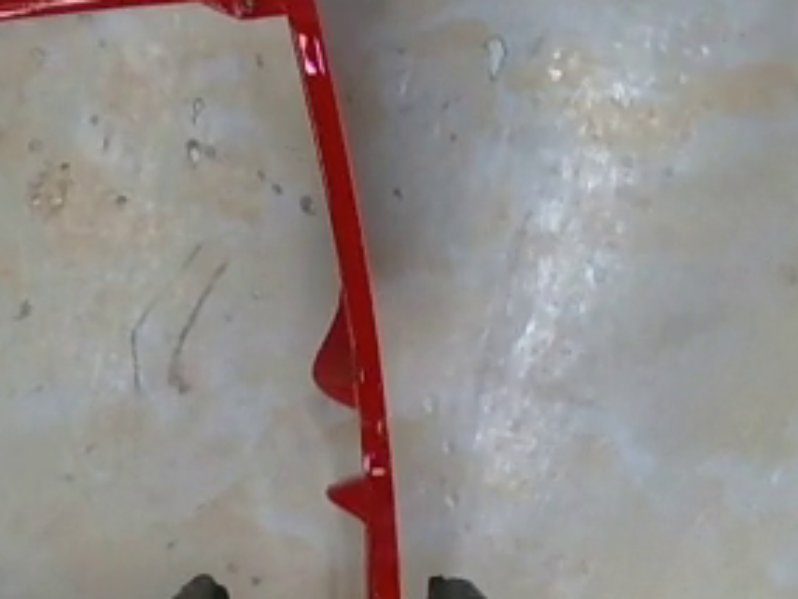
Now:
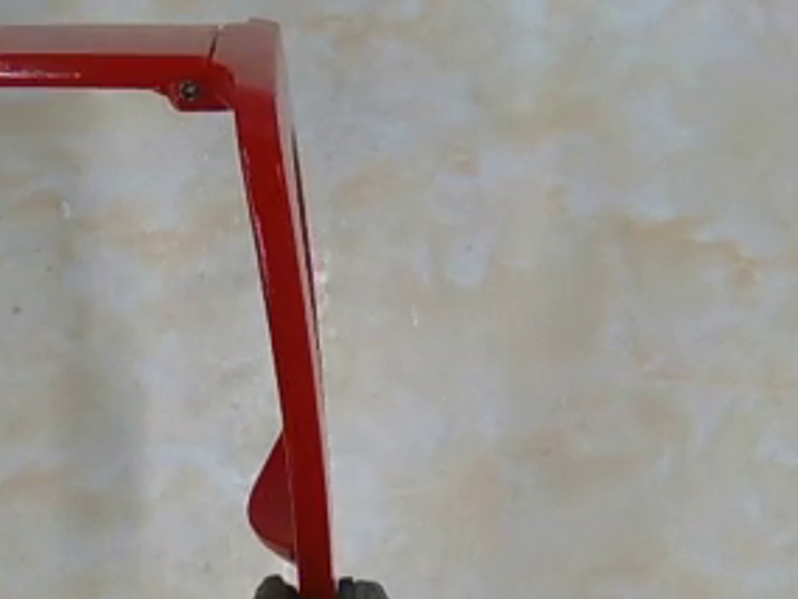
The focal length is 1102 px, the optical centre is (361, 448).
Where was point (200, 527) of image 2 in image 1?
[584, 518]
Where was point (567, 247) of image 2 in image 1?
out of view
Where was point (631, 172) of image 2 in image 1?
out of view
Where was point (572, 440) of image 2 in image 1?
out of view
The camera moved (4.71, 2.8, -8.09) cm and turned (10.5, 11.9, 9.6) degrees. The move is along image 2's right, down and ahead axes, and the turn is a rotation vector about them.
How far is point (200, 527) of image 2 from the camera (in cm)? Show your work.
Match in image 1: (584, 518)
Lens distortion: small
Without the rotation = (584, 518) rotated by (-10.5, -11.9, -9.6) degrees = (381, 702)
Shift in x = 381 - 200 = 181 px
Pixels from centre = 381 - 361 = 20 px
Depth = (focal length * move right - pixels from centre * move ahead) / shift = (1102 * 4.71 - 20 * (-8.09)) / 181 = (5190.42 - (-161.8)) / 181 = 5352.22 / 181 = 29.6 cm
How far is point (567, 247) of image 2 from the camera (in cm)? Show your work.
Match in image 1: out of view, so can't triangulate
Depth by eye ≈ 30.4 cm
